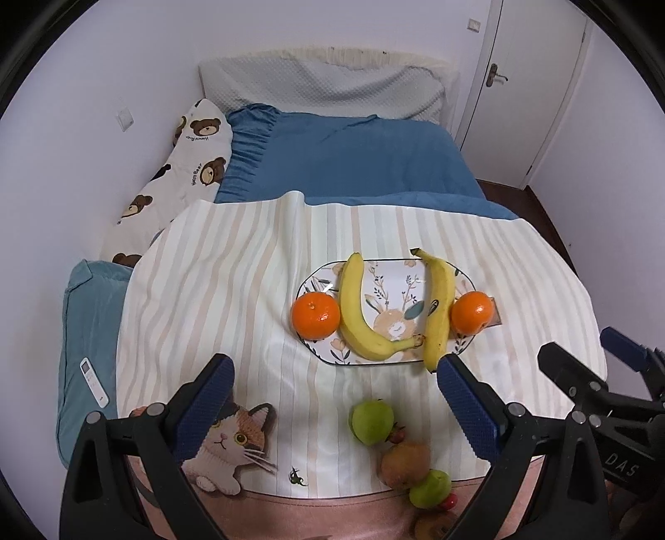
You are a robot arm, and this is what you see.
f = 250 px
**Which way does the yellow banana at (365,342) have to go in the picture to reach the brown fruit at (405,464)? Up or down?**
Down.

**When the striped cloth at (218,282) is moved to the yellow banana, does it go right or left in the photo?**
Right.

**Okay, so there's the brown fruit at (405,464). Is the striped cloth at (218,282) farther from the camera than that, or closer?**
Farther.

